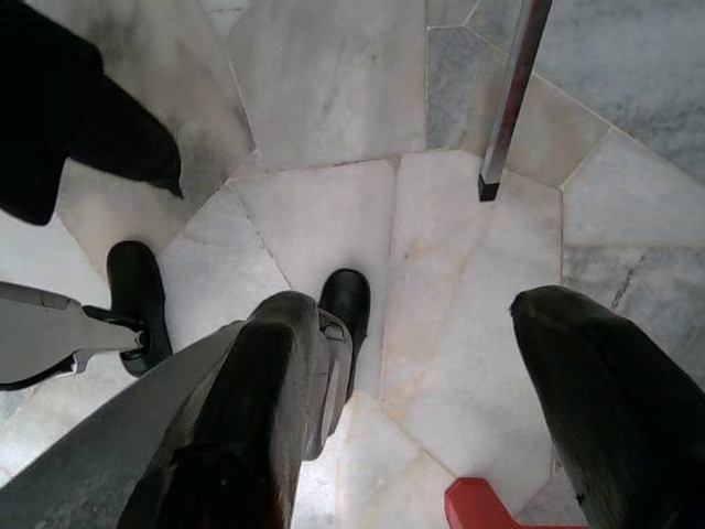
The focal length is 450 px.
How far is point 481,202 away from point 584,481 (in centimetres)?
59.5

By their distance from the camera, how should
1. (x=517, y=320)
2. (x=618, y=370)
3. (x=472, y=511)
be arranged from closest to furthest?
(x=618, y=370)
(x=517, y=320)
(x=472, y=511)

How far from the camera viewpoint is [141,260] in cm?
63.0

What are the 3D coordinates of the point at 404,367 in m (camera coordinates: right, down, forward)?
(0.076, 0.159, 0.653)

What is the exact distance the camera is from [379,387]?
2.148 feet

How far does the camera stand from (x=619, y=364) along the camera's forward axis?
6.6 centimetres

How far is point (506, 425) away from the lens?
2.157 feet

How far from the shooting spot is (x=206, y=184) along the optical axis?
0.639m

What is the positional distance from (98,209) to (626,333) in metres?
0.710

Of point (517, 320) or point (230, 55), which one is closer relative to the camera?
point (517, 320)

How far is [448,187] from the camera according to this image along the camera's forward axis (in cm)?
63.7

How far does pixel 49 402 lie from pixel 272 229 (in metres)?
0.425

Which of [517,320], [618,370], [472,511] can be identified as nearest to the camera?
[618,370]

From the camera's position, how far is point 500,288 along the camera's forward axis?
646 mm

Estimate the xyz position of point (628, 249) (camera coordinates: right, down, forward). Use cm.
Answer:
(40.1, -1.4, 64.5)

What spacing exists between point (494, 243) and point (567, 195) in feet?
0.413

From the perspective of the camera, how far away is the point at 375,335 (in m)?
0.651

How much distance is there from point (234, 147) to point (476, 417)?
0.528 m

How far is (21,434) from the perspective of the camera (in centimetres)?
66.5

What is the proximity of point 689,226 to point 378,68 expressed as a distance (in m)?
0.503

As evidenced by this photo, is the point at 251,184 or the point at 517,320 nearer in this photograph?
the point at 517,320

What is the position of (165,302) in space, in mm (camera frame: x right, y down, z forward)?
(-275, 64, 652)
